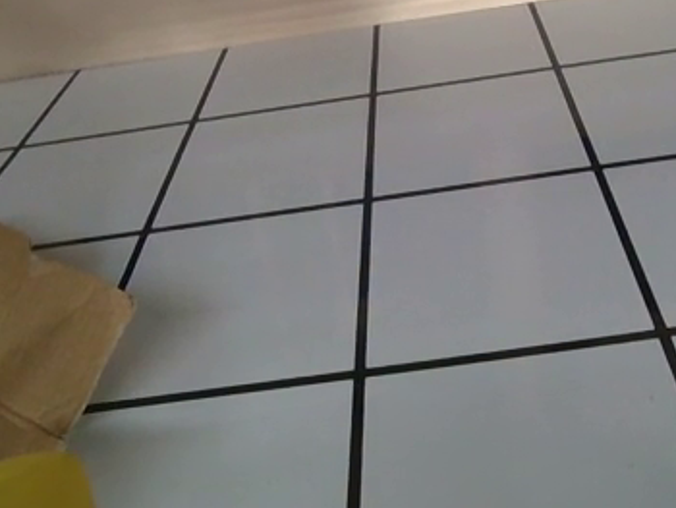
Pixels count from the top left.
**Question:** From the camera's point of view, is the spot at (591, 80) or the spot at (516, 284) farther away?
1) the spot at (591, 80)
2) the spot at (516, 284)
**Answer:** 1

**Question:** depth from camera for the spot at (151, 367)
1) 40.7 centimetres
2) 28.1 centimetres
**Answer:** 2

**Question:** please estimate depth for the spot at (55, 197)
1) 251.1 centimetres
2) 73.0 centimetres
3) 39.4 centimetres
4) 135.4 centimetres
**Answer:** 3

**Question:** distance from the spot at (151, 367) to the spot at (325, 188)?
1) 11.3 centimetres
2) 5.9 centimetres
**Answer:** 1

